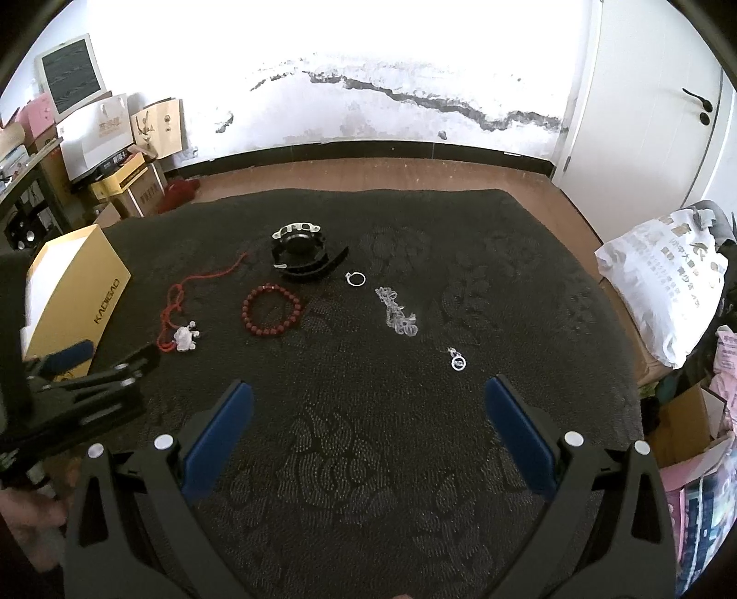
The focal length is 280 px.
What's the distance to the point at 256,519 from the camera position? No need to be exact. roughly 0.16 meters
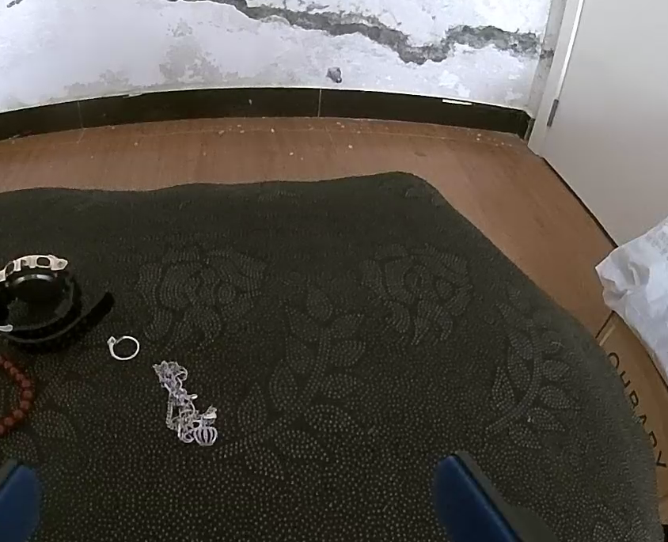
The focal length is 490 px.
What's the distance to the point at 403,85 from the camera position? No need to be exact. roughly 1.56 meters
